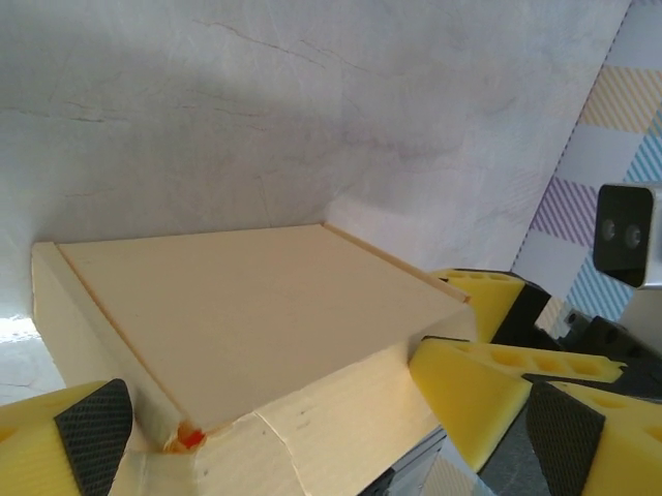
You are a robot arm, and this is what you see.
<question>I need to know which of the spot at pixel (242, 159) and the spot at pixel (593, 364) is farther from the camera. Answer in a sentence.</question>
<answer>It's the spot at pixel (242, 159).</answer>
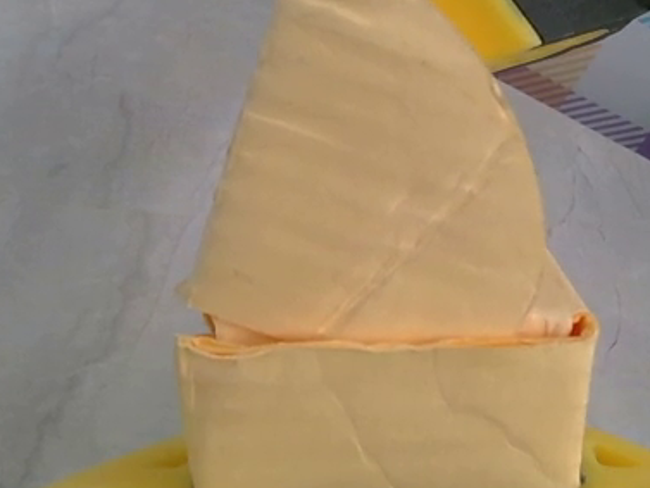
<question>I need to know which of the spot at pixel (569, 469) and the spot at pixel (166, 399) is farther from the camera. Answer in a sentence.</question>
<answer>It's the spot at pixel (166, 399).</answer>
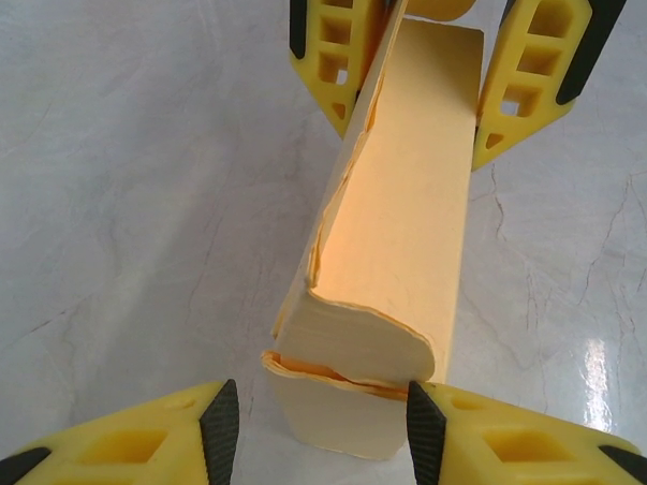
<question>I need to know which of the spot at pixel (265, 42) and the spot at pixel (56, 152) is farther from the camera. Answer in a sentence.</question>
<answer>It's the spot at pixel (265, 42).</answer>
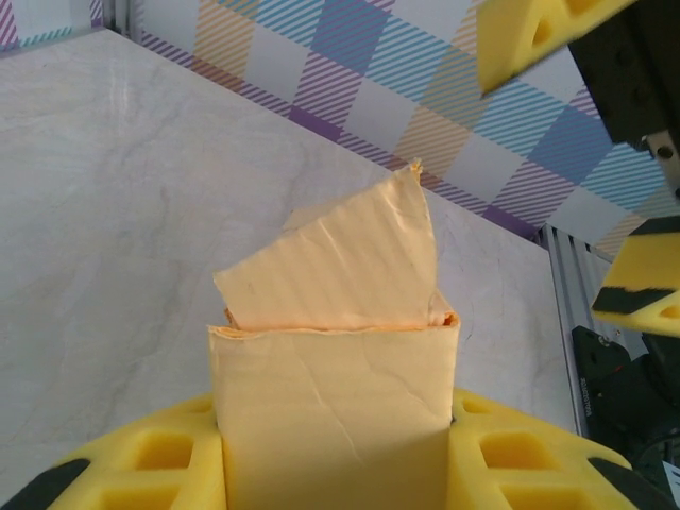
<question>I need to know which of the spot at pixel (554, 420) and the spot at pixel (364, 301) is farther from the camera. Answer in a sentence.</question>
<answer>It's the spot at pixel (554, 420).</answer>
